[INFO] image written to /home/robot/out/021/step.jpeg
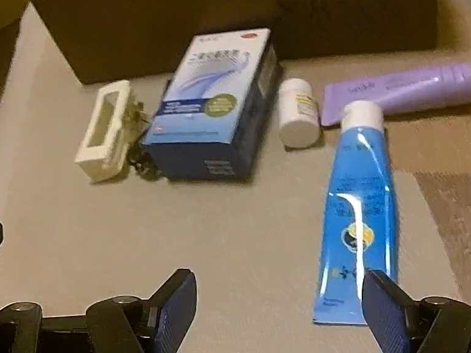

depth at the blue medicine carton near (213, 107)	30cm
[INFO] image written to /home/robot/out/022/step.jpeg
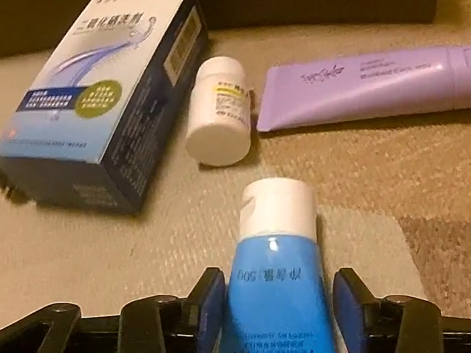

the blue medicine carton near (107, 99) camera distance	18cm
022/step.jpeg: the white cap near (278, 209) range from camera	14cm
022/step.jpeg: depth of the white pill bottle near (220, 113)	19cm
